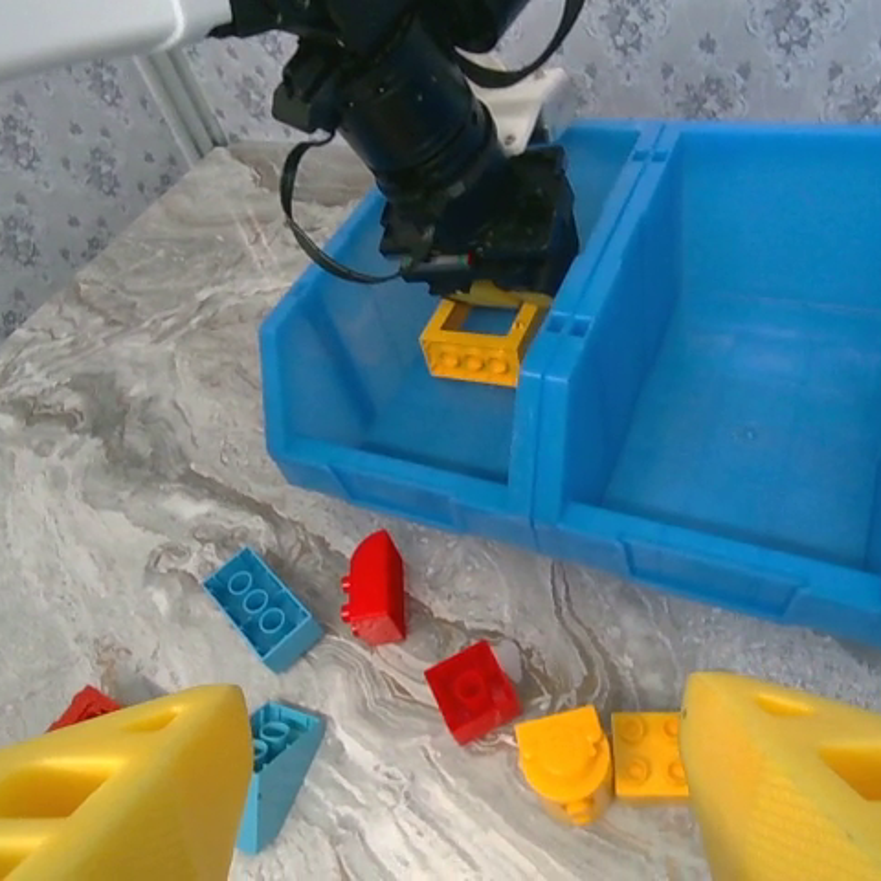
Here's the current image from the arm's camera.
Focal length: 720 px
Could you work out how far sideways the hand must move to line up with the blue brick seen at 259,604?
102 mm left
Could you work out how far sideways the hand must move to line up with the bright blue bin seen at 760,404?
169 mm right
How far does the camera sit from the bright blue bin seen at 760,404?
395 mm
